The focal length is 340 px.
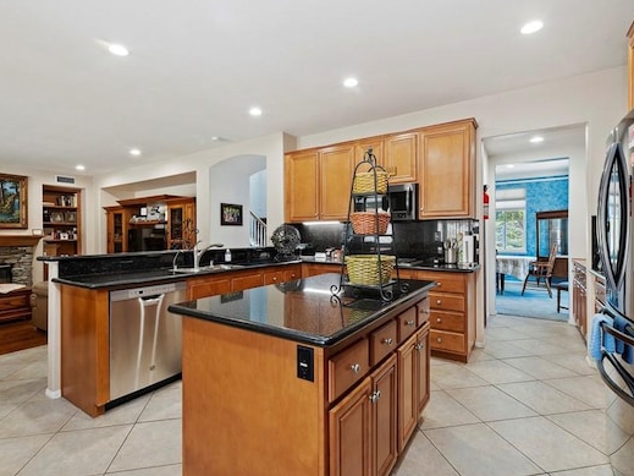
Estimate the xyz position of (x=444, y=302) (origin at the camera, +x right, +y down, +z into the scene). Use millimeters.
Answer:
(1282, 654, 3462)

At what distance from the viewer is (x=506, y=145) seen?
506 cm

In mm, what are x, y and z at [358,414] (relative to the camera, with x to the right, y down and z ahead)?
(161, 691, 1334)

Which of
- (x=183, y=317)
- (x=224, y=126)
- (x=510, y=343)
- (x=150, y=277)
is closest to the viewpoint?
(x=183, y=317)

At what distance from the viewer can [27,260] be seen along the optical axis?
23.0 ft

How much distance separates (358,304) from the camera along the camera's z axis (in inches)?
62.9

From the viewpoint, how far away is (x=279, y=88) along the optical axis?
11.5 feet

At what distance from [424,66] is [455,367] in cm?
282

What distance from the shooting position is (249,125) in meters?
4.68

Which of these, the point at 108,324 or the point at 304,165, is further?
the point at 304,165

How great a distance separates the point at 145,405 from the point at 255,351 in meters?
1.84

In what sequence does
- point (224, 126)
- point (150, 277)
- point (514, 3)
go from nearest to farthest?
point (514, 3)
point (150, 277)
point (224, 126)

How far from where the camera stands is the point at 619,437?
1.64 metres

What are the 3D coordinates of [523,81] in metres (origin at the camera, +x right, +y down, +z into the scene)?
(2.06, -1.57, 3.44)

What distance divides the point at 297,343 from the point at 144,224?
7.38 meters

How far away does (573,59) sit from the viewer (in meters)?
3.02

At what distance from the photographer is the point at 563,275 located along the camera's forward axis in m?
6.45

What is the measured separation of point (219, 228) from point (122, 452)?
4.17 m

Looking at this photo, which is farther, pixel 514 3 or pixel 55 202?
pixel 55 202

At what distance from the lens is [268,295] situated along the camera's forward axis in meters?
1.88

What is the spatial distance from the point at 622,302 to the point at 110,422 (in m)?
3.09

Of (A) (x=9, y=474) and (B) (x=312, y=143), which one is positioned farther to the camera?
(B) (x=312, y=143)

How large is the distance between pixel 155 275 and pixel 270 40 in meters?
2.14
